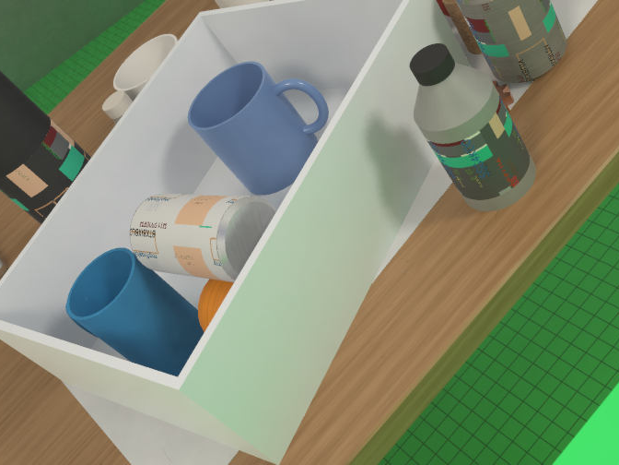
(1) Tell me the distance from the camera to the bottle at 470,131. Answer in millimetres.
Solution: 575 mm
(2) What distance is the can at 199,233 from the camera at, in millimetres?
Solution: 589 mm
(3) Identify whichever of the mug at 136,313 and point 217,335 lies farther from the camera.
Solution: the mug at 136,313
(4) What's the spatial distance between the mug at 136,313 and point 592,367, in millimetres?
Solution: 971 mm
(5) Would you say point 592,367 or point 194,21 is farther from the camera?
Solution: point 592,367
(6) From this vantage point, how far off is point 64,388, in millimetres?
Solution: 795 mm
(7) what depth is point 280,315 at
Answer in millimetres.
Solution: 582 mm
